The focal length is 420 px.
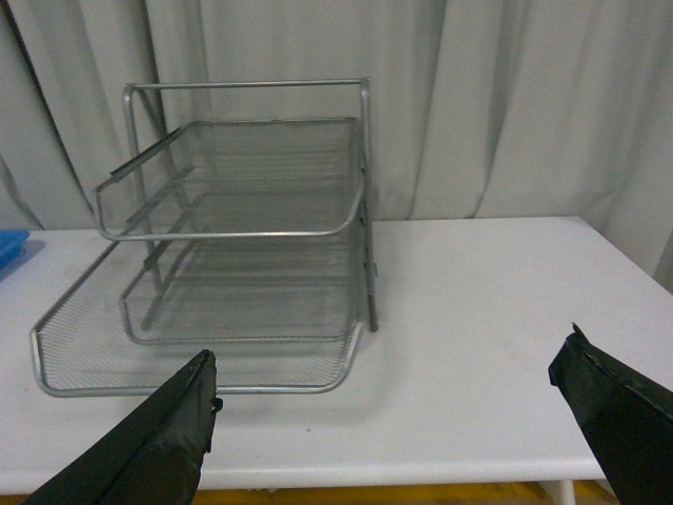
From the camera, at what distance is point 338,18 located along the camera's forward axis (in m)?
0.56

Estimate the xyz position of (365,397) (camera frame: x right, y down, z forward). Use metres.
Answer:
(0.028, 0.138, 0.413)

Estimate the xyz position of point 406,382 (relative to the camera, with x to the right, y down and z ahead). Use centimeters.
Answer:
(7.1, 12.8, 42.9)

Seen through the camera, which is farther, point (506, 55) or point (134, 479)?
point (506, 55)

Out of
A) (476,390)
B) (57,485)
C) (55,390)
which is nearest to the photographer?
(57,485)

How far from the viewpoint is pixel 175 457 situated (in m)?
0.08

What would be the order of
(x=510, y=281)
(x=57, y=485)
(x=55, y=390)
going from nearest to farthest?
(x=57, y=485), (x=55, y=390), (x=510, y=281)

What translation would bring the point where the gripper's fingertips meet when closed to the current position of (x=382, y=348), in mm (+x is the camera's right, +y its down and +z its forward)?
(43, 80, 370)

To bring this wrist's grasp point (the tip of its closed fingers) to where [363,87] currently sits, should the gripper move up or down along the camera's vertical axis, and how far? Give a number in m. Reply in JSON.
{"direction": "up", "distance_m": 0.227}

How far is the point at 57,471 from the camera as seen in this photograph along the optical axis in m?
0.36

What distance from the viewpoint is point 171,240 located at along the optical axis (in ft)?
1.23

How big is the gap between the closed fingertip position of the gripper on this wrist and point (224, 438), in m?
0.33

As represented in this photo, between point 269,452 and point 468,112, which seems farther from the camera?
point 468,112

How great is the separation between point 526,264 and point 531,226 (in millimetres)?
121

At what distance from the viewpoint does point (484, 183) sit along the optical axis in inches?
27.39

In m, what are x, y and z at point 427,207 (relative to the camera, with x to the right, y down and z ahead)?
(0.154, -0.085, 0.715)

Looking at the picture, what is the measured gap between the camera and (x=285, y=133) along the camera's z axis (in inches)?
25.37

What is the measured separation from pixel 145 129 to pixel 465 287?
0.53 metres

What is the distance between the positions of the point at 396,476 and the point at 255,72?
1.774 ft

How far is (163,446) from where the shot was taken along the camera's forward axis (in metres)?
0.07

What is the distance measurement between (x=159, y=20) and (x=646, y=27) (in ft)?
2.16

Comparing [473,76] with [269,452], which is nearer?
[269,452]

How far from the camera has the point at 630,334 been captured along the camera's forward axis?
1.588 ft

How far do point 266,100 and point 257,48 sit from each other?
0.230 feet

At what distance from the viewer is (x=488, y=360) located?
0.45 metres

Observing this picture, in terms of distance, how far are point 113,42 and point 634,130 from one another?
2.537 ft

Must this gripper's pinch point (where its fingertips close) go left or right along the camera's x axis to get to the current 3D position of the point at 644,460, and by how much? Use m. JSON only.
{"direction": "right", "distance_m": 0.048}
